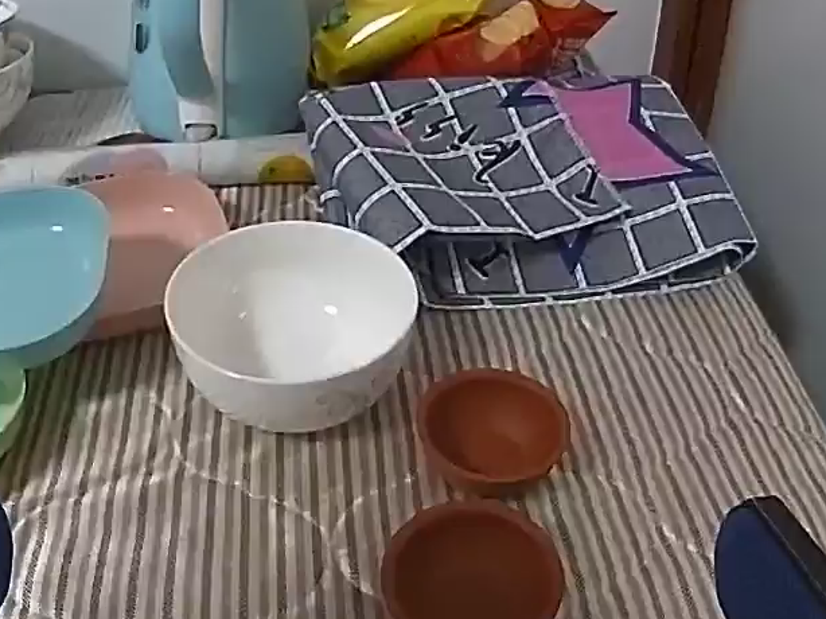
Which would take more copies to span the length of a table: the brown bowl located at (x=471, y=579) or the white bowl located at (x=292, y=323)?
the brown bowl
Would a photo of the white bowl located at (x=292, y=323) taken from the same distance as one of the brown bowl located at (x=471, y=579) show it larger?
yes
